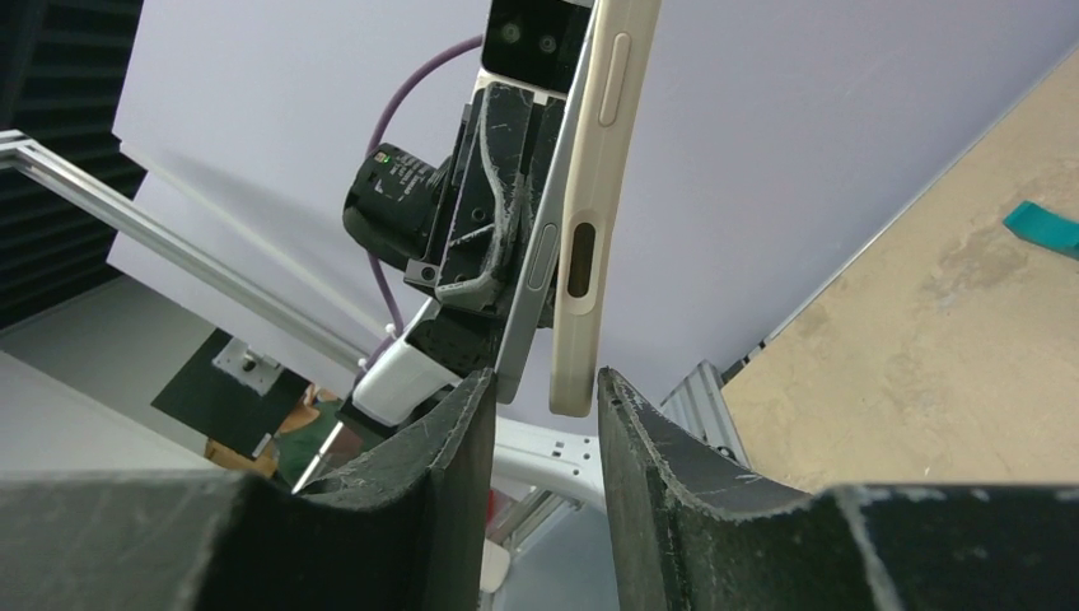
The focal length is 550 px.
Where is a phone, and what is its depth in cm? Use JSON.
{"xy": [612, 70], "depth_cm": 11.3}
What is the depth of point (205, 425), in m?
1.096
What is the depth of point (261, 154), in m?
0.803
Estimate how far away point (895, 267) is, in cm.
59.1
